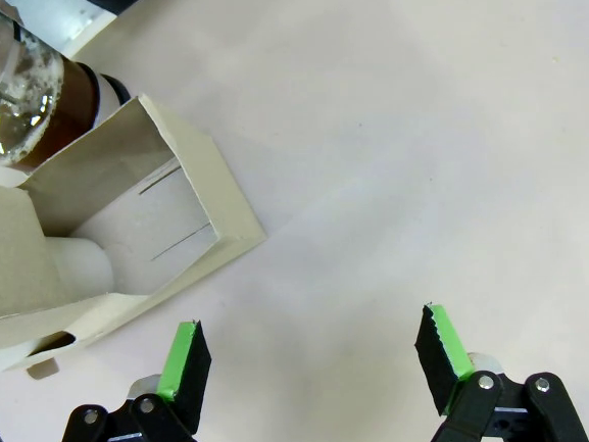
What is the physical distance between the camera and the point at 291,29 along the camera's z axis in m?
0.251

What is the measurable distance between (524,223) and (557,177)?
46 mm

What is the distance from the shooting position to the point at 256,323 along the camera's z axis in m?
0.236

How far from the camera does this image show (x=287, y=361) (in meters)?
0.232

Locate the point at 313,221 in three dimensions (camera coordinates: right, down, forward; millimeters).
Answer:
(12, 0, 237)

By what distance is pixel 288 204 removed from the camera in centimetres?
24.0

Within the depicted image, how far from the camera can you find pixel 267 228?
241 millimetres

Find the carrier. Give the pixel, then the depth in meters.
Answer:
(184,202), 0.250 meters

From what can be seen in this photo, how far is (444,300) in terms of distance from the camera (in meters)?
0.222

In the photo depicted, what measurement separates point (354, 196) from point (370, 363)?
0.109 metres

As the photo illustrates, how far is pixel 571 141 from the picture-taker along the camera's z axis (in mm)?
216

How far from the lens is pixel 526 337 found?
0.211m

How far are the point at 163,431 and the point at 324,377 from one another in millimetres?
166

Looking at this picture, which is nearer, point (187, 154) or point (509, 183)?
point (187, 154)

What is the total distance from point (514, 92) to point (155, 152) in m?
0.257

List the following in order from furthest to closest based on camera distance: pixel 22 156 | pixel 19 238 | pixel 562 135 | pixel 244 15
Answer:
1. pixel 244 15
2. pixel 562 135
3. pixel 22 156
4. pixel 19 238

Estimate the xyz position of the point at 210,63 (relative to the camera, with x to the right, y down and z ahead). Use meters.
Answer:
(-0.063, -0.119, 0.257)

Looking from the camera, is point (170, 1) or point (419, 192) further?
point (170, 1)
